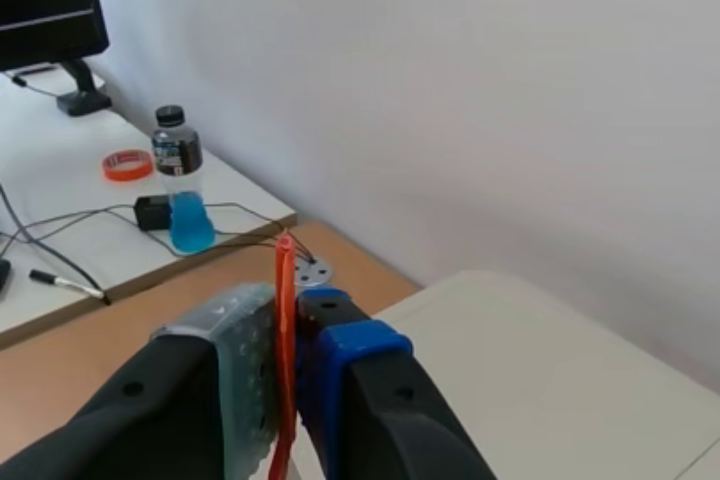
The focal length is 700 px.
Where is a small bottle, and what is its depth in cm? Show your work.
Pixel: (178, 157)
Edges: (169, 105), (195, 251)
Size in the image = √((195 - 169)² + (251 - 105)²) = 148 px
Actual size ≈ 22.6 cm
Depth = focal length · actual size / size in the image = 700 · 22.6 / 148 = 106.9 cm
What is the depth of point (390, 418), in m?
0.084
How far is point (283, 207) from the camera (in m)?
1.196
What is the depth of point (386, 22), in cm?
86.6
